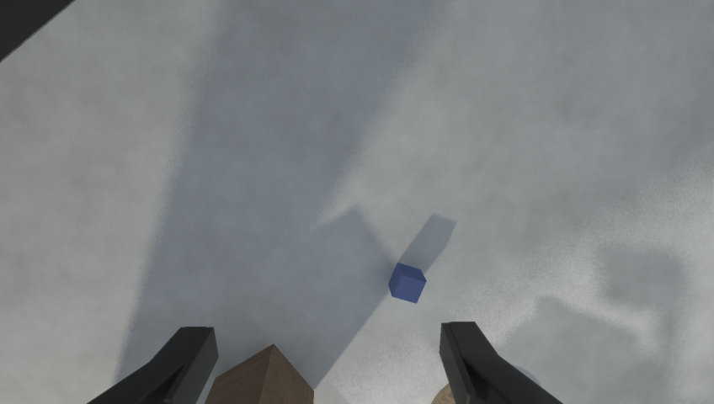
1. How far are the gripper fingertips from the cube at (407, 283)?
143 mm
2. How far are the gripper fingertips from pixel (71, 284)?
247 mm
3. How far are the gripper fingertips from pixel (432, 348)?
206 mm
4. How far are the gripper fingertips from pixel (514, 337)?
240 mm
